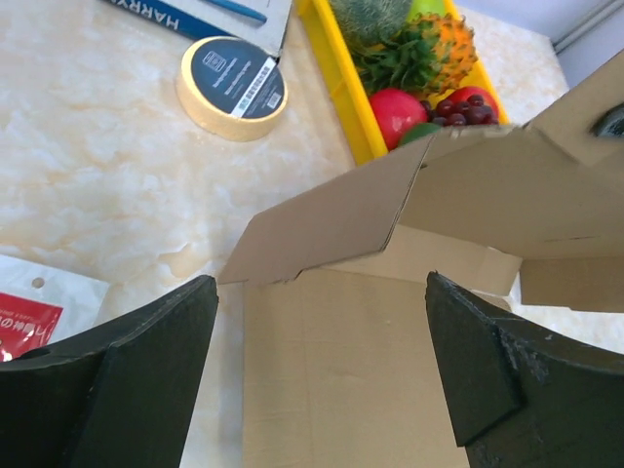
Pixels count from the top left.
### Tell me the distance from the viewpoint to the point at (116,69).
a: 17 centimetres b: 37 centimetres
b

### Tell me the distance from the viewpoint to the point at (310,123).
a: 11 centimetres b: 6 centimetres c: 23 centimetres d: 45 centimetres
d

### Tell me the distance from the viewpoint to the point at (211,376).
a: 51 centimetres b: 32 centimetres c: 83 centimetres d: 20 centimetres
b

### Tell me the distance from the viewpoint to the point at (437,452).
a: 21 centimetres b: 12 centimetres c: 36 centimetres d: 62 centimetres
c

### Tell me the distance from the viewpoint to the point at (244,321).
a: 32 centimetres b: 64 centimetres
a

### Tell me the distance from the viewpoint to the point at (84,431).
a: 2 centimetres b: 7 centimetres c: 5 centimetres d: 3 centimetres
b

